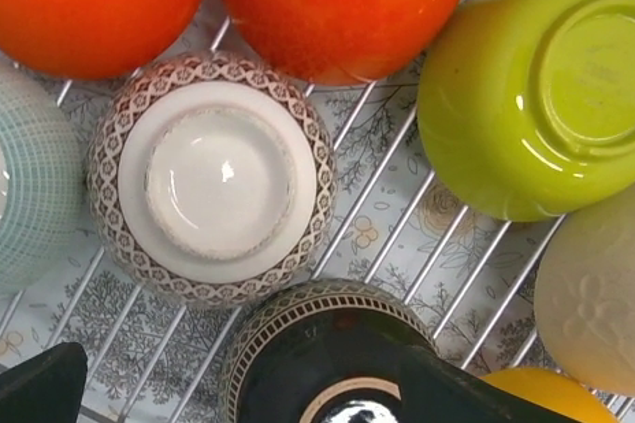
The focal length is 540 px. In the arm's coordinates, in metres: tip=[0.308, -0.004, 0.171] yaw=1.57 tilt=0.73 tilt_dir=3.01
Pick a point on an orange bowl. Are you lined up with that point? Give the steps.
Orange bowl: pixel (71, 18)
Going straight down, the gripper lands at: (221, 309)
Gap right in the picture ≈ -0.055 m
Gap up in the picture ≈ 0.110 m
Picture right, in the arm's axes = (cos(yaw), sin(yaw)) = (cos(1.57), sin(1.57)) = (0.001, 1.000)
Picture up, in the arm's axes = (-sin(yaw), cos(yaw)) = (-1.000, 0.001)
Move = gap right × picture right + gap up × picture up = -0.055 × (0.001, 1.000) + 0.110 × (-1.000, 0.001) = (-0.110, -0.055) m
Goal = tip + move = (0.308, -0.004) + (-0.110, -0.055) = (0.198, -0.059) m
Length of the move = √((-0.110)² + (-0.055)²) = 0.123 m
Lined up (within 0.02 m)? 0.123 ≥ 0.02, so no
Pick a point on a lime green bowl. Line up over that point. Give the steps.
Lime green bowl: pixel (554, 97)
Going straight down, the gripper lands at: (221, 309)
Gap right in the picture ≈ 0.125 m
Gap up in the picture ≈ 0.084 m
Picture right, in the arm's axes = (cos(yaw), sin(yaw)) = (cos(1.57), sin(1.57)) = (0.001, 1.000)
Picture up, in the arm's axes = (-sin(yaw), cos(yaw)) = (-1.000, 0.001)
Move = gap right × picture right + gap up × picture up = 0.125 × (0.001, 1.000) + 0.084 × (-1.000, 0.001) = (-0.084, 0.125) m
Goal = tip + move = (0.308, -0.004) + (-0.084, 0.125) = (0.224, 0.121) m
Length of the move = √((-0.084)² + 0.125²) = 0.151 m
Lined up to begin with (within 0.02 m)? 0.151 ≥ 0.02, so no
